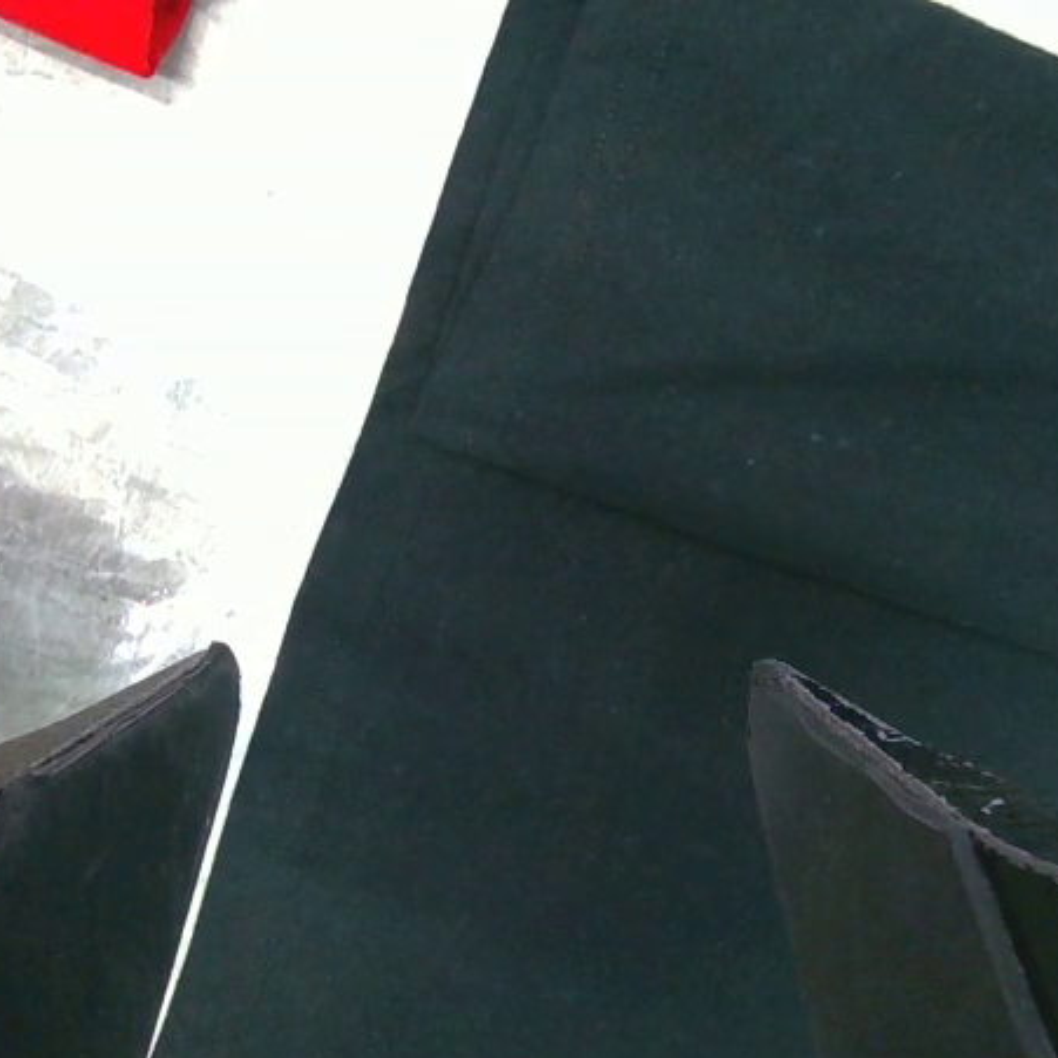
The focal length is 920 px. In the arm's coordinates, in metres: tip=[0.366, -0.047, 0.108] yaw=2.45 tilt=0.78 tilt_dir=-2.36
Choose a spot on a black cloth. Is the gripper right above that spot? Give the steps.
Black cloth: pixel (765, 353)
Spot straight below the gripper: (474, 597)
Gap right in the image ~ 0.075 m
Gap up in the image ~ 0.065 m
Image right, in the arm's axes = (cos(yaw), sin(yaw)) = (cos(2.45), sin(2.45)) = (-0.770, 0.638)
Image up, in the arm's axes = (-sin(yaw), cos(yaw)) = (-0.638, -0.770)
Move = gap right * image right + gap up * image up = 0.075 * (-0.770, 0.638) + 0.065 * (-0.638, -0.770) = (-0.099, -0.002) m
New position = tip + move = (0.366, -0.047) + (-0.099, -0.002) = (0.267, -0.049) m
Distance to move = sqrt((-0.099)**2 + (-0.002)**2) = 0.099 m
Lined up (within 0.02 m)? 0.099 >= 0.02, so no
